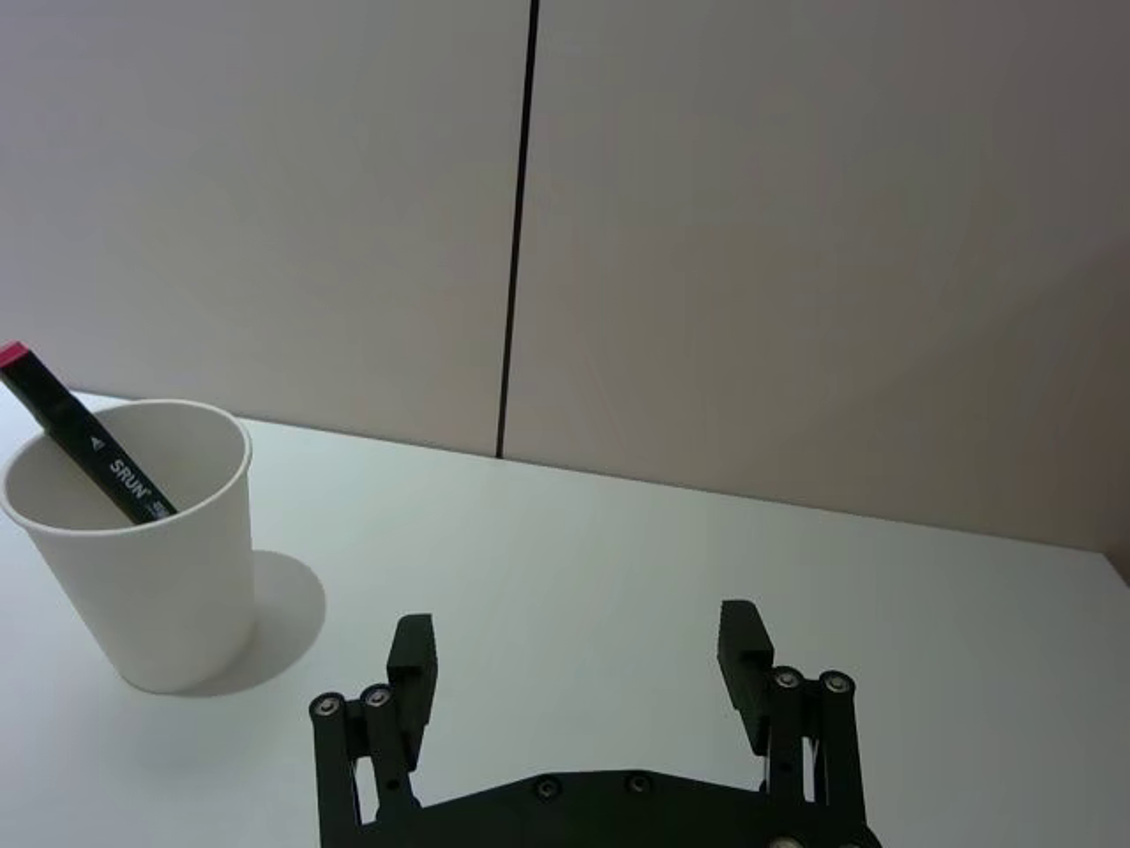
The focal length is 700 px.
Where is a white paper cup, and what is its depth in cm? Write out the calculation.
Position in the image: (163, 590)
Endpoints: (70, 594), (248, 469)
Span in the image = √((248 − 70)² + (594 − 469)²) = 218 px
True span ≈ 8.2 cm
Depth = focal length × true span / span in the image = 700 × 8.2 / 218 = 26.3 cm
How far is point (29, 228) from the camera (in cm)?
42.6
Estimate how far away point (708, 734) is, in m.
0.34
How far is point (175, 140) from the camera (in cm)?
38.5
